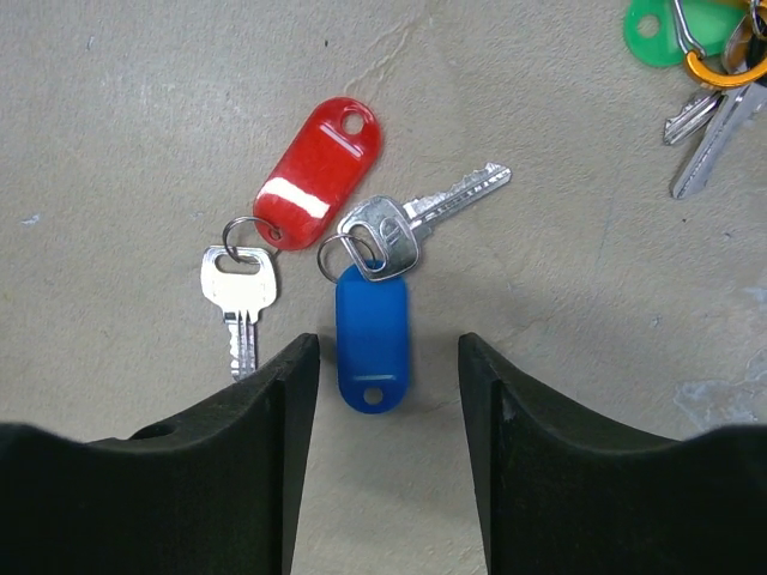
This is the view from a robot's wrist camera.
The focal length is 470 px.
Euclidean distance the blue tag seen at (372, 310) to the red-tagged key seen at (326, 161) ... 2 in
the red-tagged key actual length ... 2 in
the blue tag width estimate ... 1 in
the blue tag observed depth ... 6 in
